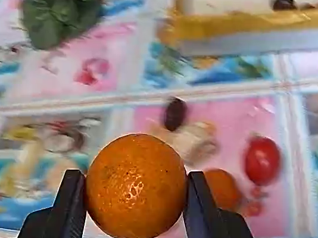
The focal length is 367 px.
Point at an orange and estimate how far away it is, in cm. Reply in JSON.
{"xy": [135, 187], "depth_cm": 10.9}
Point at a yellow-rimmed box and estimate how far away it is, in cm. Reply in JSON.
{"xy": [309, 20], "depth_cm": 28.9}
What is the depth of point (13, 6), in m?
0.60
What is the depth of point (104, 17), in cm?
47.7
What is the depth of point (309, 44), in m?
0.31
